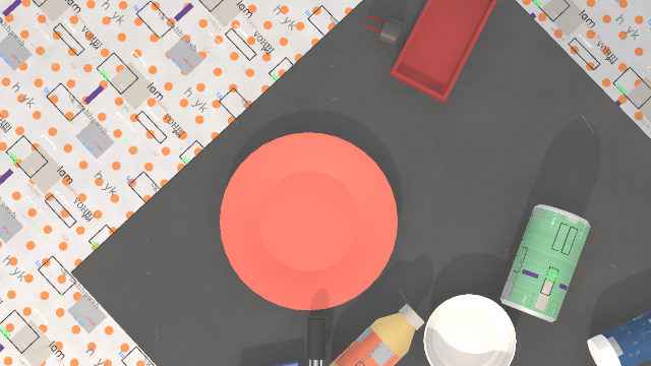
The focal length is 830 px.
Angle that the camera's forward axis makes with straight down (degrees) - 3 degrees
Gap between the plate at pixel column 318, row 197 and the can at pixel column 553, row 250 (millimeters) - 135 mm
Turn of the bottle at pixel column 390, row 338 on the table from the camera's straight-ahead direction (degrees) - 44 degrees
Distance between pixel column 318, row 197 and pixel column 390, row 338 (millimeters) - 185 mm
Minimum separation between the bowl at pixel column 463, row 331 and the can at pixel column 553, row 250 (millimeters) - 4 mm
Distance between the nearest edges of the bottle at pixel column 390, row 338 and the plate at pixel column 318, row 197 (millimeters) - 35 mm
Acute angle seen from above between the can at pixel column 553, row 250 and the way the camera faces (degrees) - 19 degrees
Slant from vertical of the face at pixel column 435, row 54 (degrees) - 90 degrees
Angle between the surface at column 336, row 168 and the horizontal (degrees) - 20 degrees
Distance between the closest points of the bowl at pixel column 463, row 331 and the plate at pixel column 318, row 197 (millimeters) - 75 mm
